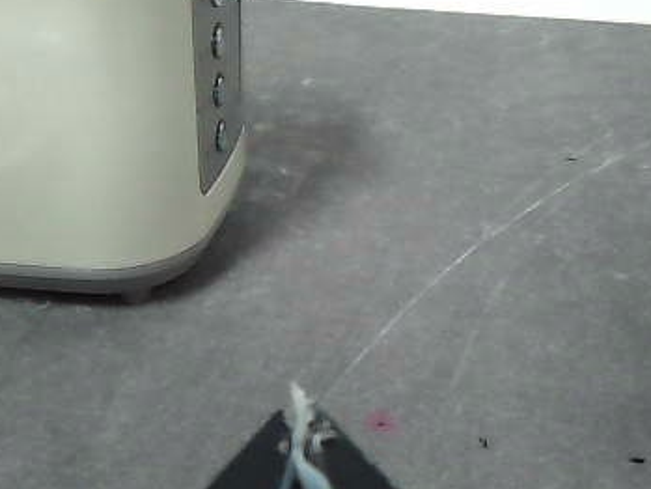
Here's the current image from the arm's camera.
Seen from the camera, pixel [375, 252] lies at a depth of 40.7 centimetres.
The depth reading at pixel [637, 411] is 31.9 centimetres.
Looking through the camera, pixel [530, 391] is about 32.7 centimetres away.
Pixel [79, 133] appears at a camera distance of 30.9 centimetres.
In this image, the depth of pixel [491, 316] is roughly 36.7 centimetres.
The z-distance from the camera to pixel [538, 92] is 59.2 centimetres.
